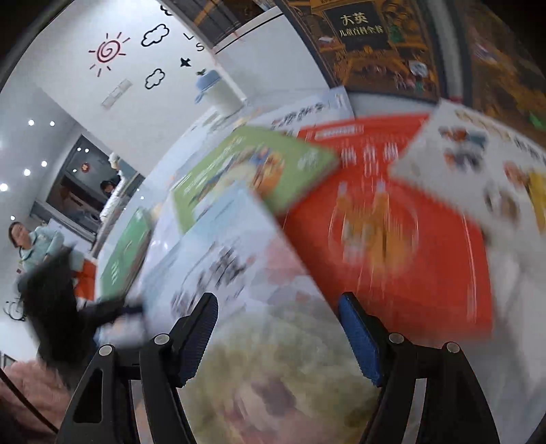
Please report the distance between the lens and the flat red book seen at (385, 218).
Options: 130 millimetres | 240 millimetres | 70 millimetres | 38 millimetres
130 millimetres
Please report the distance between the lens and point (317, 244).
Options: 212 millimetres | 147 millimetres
147 millimetres
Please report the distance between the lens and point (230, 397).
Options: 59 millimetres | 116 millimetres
116 millimetres
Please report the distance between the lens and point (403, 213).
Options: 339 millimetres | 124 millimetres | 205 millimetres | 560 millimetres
124 millimetres
